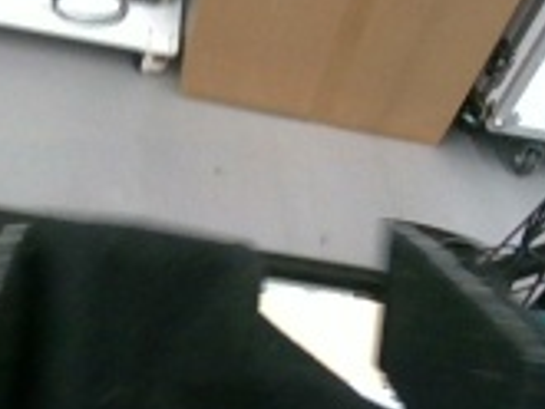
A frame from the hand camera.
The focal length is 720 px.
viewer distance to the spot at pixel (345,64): 191.1 centimeters
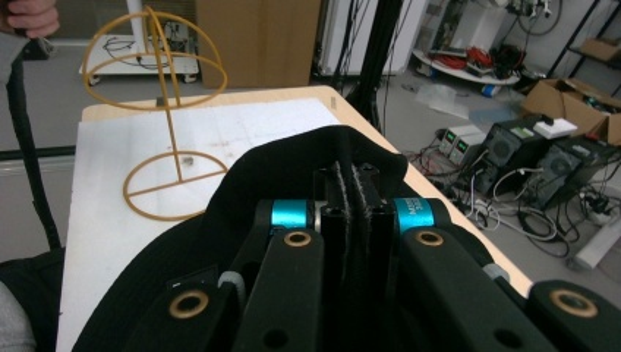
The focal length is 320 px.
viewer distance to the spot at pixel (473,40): 280.2 centimeters
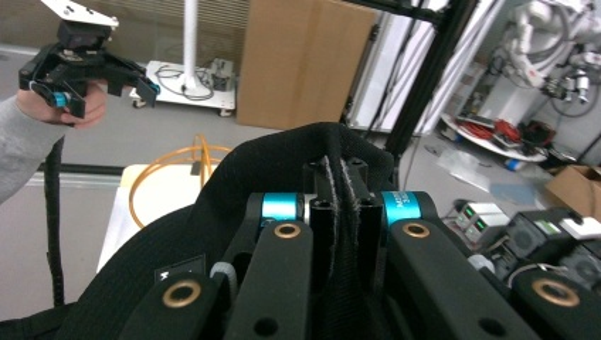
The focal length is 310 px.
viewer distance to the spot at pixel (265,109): 212.5 centimeters
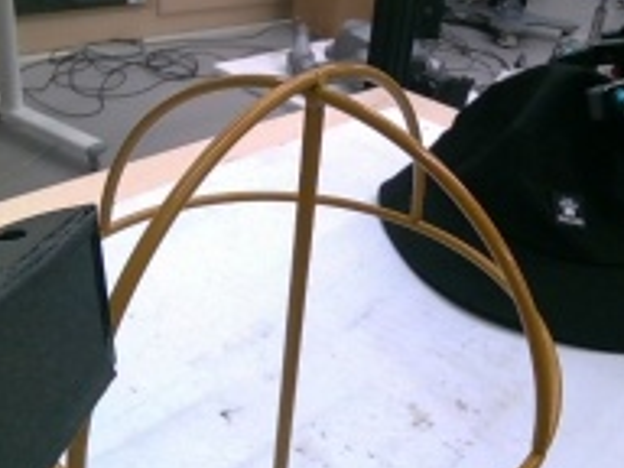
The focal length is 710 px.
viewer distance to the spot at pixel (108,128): 230.4 centimeters
